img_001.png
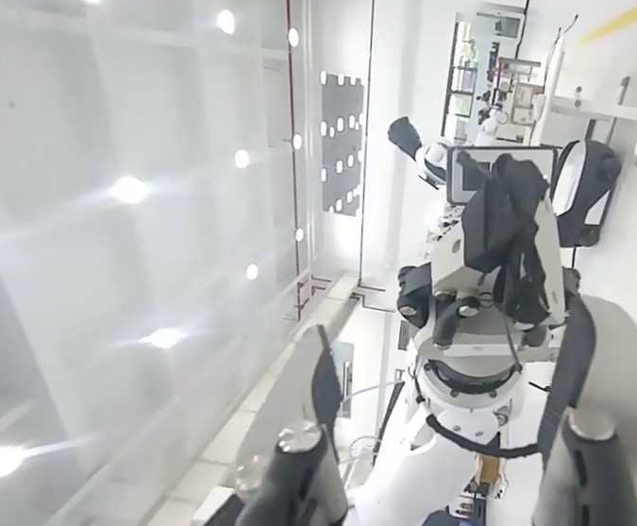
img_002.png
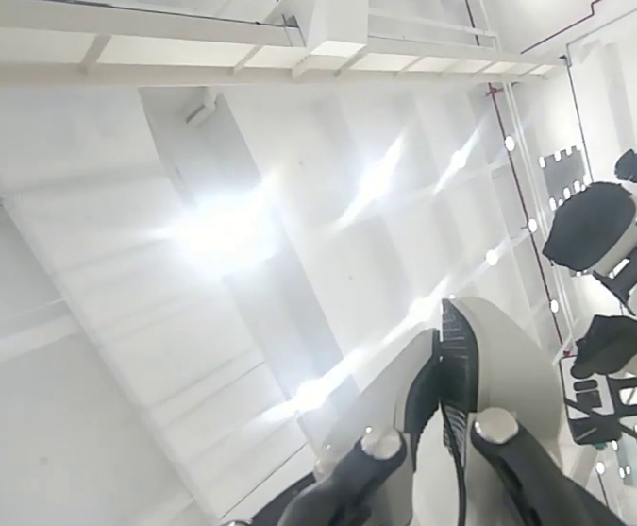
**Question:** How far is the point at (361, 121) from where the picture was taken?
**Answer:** 7.14 m

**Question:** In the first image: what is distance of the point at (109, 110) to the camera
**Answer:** 5.29 m

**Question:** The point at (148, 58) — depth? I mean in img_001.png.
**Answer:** 5.64 m

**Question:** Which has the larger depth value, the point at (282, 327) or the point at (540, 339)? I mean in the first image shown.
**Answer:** The point at (282, 327)

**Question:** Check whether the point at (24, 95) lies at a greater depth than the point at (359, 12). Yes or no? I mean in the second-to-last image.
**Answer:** No

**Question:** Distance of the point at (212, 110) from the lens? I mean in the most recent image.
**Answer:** 6.84 m

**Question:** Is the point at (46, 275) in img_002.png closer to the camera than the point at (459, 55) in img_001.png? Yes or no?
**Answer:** Yes

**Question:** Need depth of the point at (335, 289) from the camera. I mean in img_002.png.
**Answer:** 6.12 m

